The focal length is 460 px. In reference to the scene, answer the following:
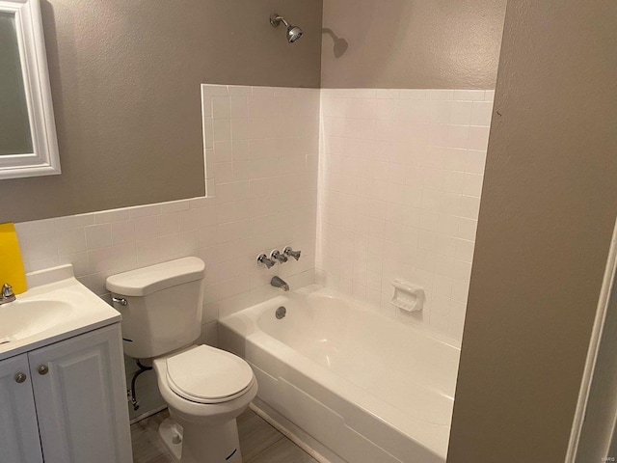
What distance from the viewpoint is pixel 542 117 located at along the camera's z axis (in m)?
0.60

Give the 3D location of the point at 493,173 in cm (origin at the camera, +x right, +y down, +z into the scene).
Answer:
(27, -9, 67)

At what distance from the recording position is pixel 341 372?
2.61 meters

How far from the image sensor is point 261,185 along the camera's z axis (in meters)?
2.57

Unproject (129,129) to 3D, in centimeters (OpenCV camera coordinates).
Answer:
(-78, -44, 201)

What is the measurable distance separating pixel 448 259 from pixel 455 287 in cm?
15

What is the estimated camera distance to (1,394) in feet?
4.62

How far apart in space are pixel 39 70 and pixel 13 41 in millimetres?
116

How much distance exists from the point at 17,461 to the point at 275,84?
1996mm

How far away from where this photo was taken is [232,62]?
230cm

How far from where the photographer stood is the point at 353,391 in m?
1.98

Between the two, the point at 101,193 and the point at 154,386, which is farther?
the point at 154,386

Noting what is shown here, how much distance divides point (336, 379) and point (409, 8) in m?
1.80

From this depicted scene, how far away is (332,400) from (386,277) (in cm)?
86

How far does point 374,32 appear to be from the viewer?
2406mm

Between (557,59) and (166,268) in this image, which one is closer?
(557,59)

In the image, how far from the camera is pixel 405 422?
1806 millimetres

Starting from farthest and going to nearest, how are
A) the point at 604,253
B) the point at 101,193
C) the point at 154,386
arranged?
the point at 154,386 > the point at 101,193 > the point at 604,253

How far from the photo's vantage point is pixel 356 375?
2570 millimetres

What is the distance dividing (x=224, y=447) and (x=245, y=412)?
1.62 feet

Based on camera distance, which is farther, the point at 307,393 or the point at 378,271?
the point at 378,271

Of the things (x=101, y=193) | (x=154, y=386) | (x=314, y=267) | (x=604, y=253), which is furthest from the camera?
(x=314, y=267)

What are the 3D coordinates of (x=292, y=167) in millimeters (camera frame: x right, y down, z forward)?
(-93, -377, 2703)
